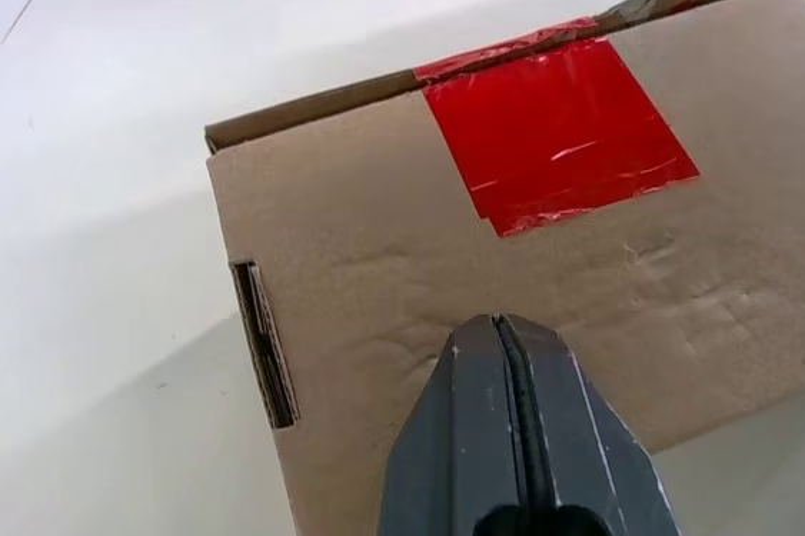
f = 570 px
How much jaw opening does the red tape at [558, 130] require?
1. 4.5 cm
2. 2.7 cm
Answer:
1.
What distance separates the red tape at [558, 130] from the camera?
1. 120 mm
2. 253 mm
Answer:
1.
